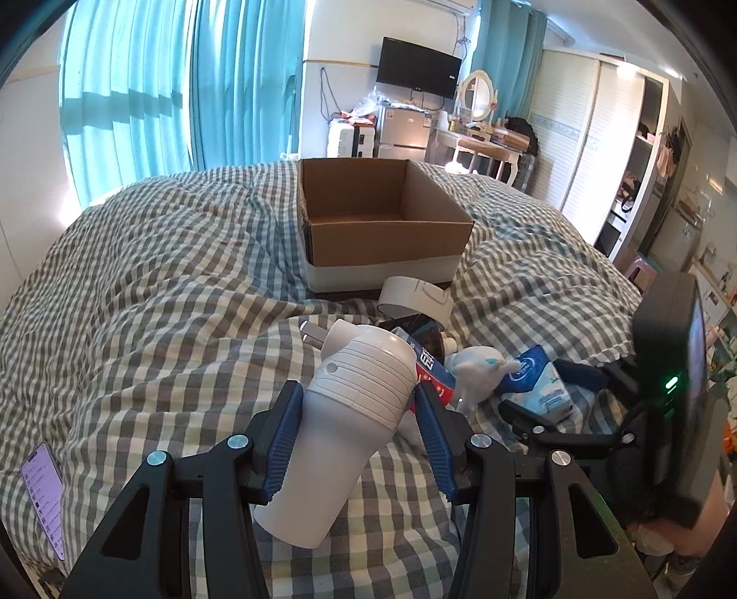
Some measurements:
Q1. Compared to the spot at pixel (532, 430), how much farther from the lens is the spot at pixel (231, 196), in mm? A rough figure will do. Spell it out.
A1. Three hundred thirty-nine millimetres

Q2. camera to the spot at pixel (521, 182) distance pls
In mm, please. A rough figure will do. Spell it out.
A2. Two thousand two hundred eight millimetres

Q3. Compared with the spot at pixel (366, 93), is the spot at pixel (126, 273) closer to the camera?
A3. Yes

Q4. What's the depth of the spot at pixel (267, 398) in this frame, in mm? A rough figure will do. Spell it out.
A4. One hundred sixty-two millimetres

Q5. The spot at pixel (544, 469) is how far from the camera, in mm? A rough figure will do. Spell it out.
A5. Sixty millimetres

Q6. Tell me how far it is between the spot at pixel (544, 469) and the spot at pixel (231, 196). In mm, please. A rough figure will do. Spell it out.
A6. Five hundred eighty-six millimetres

